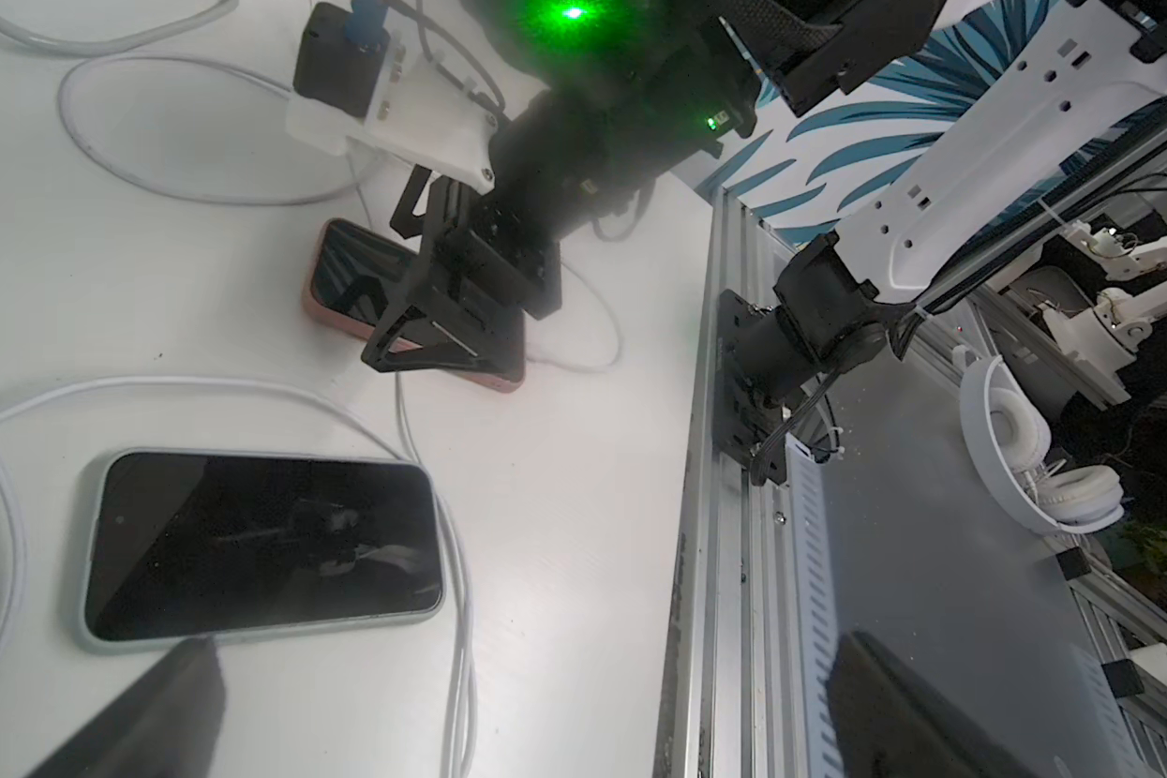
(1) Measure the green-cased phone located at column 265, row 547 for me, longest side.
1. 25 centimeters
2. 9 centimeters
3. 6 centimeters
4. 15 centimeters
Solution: 4
